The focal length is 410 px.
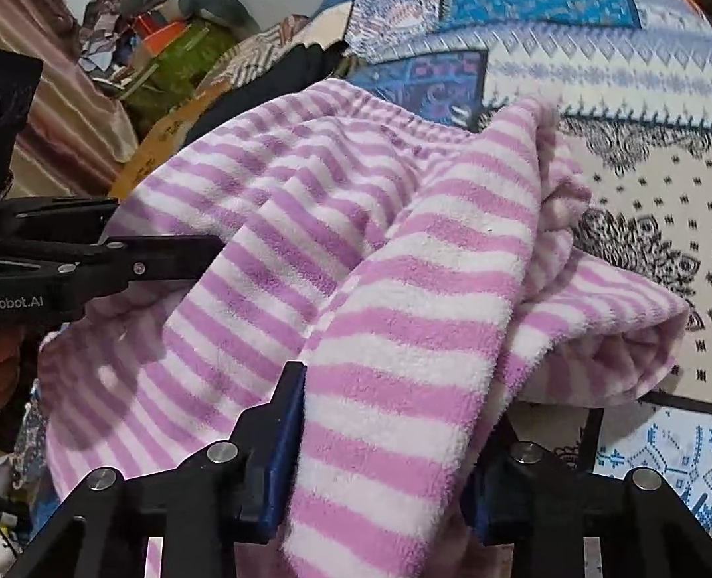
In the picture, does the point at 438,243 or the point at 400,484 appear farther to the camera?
the point at 438,243

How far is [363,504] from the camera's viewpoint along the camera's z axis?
0.238 ft

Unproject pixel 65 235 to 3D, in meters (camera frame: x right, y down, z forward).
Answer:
(-0.143, -0.025, 0.164)

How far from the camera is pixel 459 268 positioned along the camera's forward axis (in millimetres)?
93

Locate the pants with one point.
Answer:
(382, 267)

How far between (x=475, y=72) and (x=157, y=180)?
266mm

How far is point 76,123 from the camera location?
1424 millimetres

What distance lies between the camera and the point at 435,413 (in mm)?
76

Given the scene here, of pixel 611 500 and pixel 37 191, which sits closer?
pixel 611 500

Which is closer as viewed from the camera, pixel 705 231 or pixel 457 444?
pixel 457 444

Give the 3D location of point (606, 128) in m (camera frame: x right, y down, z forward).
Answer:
(0.180, -0.115, 0.240)

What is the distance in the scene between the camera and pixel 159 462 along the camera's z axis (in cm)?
13.5

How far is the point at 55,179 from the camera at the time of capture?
1.375 meters

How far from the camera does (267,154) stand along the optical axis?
0.186 metres

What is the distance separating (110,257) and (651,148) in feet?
1.050

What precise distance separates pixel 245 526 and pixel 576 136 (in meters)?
0.297

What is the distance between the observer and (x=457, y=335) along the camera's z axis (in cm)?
8.3

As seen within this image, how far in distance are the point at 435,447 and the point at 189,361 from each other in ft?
0.343
